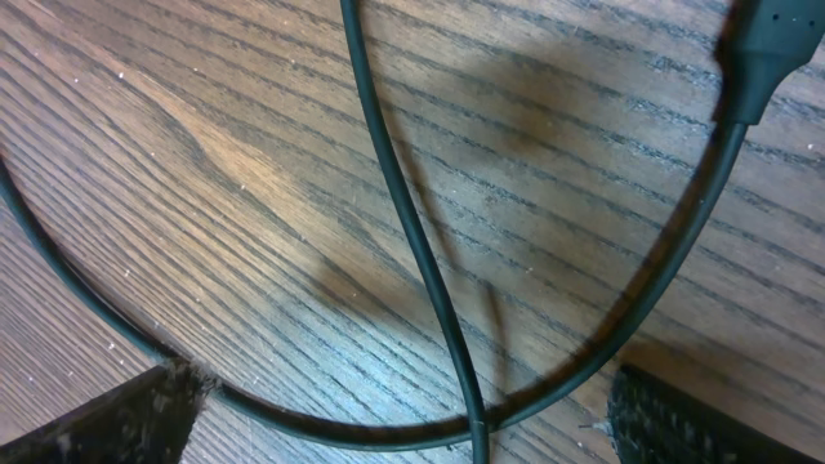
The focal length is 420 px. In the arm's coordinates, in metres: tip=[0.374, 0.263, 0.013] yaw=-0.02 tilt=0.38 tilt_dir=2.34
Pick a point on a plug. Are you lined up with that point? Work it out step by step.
Plug: at (777, 27)
Spot straight below the gripper: (427, 348)
Gap right in the picture: about 0.066 m
Gap up in the picture: about 0.073 m
Picture right, in the arm's axes = (cos(yaw), sin(yaw)) = (cos(-0.02), sin(-0.02)) = (1.000, -0.020)
Picture up, in the arm's axes = (-sin(yaw), cos(yaw)) = (0.020, 1.000)
Move = gap right * picture right + gap up * picture up = 0.066 * (1.000, -0.020) + 0.073 * (0.020, 1.000) = (0.067, 0.072) m
Goal = tip + move = (0.374, 0.263) + (0.067, 0.072) = (0.441, 0.335) m
Distance to move = sqrt(0.067^2 + 0.072^2) = 0.098 m
Lined up (within 0.02 m)? 0.098 >= 0.02, so no
